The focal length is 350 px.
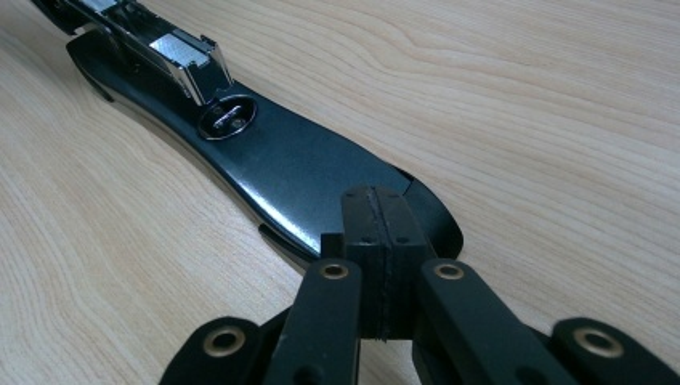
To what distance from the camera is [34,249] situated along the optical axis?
0.467 ft

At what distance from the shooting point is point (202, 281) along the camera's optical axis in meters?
0.13

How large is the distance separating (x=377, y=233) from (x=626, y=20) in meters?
0.20

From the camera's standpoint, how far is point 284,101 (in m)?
0.18

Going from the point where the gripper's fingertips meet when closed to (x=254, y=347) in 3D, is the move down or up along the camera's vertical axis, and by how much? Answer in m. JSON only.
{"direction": "down", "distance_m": 0.016}

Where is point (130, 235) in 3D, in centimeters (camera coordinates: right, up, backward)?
(-8.5, -1.7, -14.1)

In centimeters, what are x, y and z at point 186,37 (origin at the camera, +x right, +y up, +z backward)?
(-6.1, 6.3, -14.0)

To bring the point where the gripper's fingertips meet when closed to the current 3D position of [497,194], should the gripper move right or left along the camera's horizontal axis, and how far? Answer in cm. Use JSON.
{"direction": "right", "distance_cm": 5.2}

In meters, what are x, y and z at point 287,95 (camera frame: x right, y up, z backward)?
(-0.026, 0.051, -0.180)

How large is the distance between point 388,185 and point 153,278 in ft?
0.31

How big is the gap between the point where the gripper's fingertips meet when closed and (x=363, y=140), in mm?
55

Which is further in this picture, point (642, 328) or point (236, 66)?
point (236, 66)

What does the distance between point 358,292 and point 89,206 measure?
14.4 centimetres

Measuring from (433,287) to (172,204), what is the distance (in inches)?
4.78

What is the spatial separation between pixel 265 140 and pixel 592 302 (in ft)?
0.42

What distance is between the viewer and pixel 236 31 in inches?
8.62

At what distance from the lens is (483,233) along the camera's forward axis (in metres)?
0.13

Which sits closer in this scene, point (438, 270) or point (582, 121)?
point (438, 270)

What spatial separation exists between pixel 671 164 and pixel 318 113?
145 millimetres

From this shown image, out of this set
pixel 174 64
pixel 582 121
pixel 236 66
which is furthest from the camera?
pixel 236 66

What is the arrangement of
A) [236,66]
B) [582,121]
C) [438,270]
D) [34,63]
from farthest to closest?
[34,63]
[236,66]
[582,121]
[438,270]

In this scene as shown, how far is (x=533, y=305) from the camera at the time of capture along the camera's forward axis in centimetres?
11.0

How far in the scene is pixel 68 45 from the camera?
19.6 cm

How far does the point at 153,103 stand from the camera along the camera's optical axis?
0.16m

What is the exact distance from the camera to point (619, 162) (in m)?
0.14

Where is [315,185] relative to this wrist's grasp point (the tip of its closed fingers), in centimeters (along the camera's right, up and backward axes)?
(-1.8, 1.1, -1.5)

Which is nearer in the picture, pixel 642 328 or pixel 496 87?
pixel 642 328
